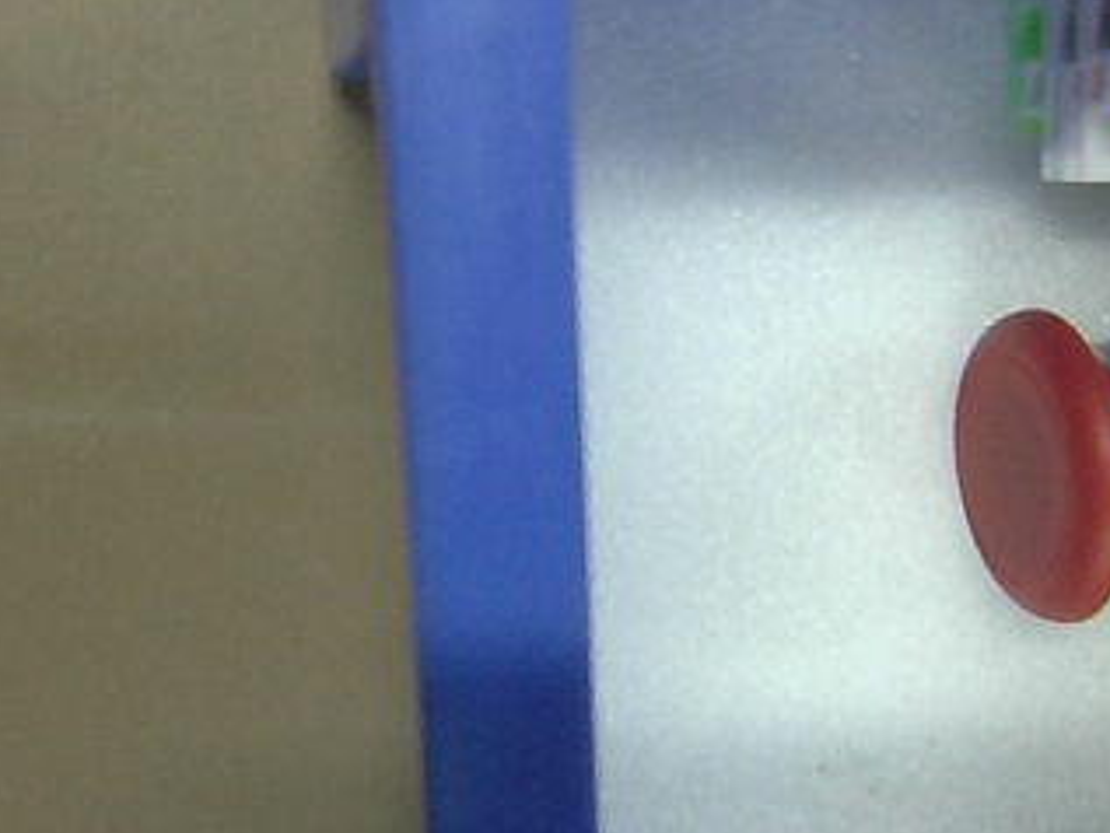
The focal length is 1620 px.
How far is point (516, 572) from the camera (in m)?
0.108
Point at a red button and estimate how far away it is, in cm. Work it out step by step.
Pixel: (1048, 439)
Edge pixels: (1029, 309), (1074, 621)
Apparent size = √((1074 - 1029)² + (621 - 309)²) = 315 px
Real size ≈ 4.3 cm
Distance = focal length · real size / apparent size = 1620 · 4.3 / 315 = 22.1 cm
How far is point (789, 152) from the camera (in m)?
0.235
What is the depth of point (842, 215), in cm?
23.7
